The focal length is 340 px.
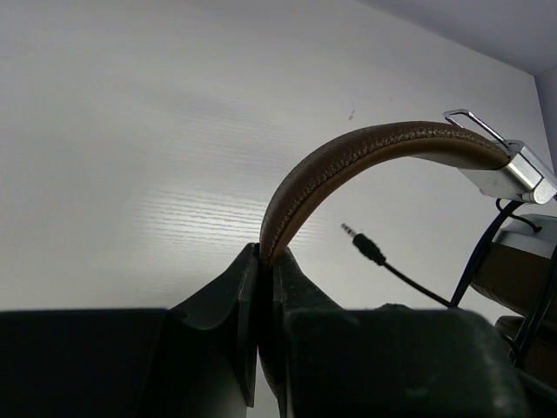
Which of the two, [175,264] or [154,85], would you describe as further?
[154,85]

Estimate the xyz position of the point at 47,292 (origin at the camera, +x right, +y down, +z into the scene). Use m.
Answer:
(-0.178, 0.060, 0.257)

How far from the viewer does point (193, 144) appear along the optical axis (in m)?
0.333

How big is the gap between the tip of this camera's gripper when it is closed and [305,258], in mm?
213

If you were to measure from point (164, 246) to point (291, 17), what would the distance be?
0.323m

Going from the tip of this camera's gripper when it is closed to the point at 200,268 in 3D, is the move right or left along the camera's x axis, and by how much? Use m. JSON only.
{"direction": "left", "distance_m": 0.067}

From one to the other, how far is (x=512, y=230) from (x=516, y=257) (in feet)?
0.045

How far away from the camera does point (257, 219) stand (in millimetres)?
344

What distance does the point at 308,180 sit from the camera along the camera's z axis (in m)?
0.118

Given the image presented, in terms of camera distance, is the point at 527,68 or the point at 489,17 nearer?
the point at 489,17

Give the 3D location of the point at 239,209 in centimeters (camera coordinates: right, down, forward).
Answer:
(-4.1, -0.4, 33.9)

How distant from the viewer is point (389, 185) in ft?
1.415

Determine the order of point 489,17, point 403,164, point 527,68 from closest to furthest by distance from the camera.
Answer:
point 403,164 < point 489,17 < point 527,68

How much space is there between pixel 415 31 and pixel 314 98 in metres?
0.255

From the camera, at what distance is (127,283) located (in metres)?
0.282

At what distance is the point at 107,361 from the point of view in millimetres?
31

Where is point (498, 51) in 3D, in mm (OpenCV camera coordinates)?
(391, -292, 606)

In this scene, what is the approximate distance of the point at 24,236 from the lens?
10.19 inches

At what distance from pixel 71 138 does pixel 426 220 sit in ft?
1.343

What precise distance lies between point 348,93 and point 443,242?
23.2 cm

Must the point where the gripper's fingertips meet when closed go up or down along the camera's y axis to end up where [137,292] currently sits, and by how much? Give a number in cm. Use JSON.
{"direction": "down", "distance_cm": 4.9}

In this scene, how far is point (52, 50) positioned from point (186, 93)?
11.7cm

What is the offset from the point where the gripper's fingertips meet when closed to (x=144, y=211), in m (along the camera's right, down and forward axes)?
(-0.115, -0.019, 0.151)

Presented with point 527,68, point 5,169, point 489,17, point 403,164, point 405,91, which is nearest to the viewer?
point 5,169

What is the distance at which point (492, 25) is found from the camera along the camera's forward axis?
1.808ft

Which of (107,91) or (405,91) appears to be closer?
(107,91)

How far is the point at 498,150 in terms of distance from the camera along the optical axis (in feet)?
0.422
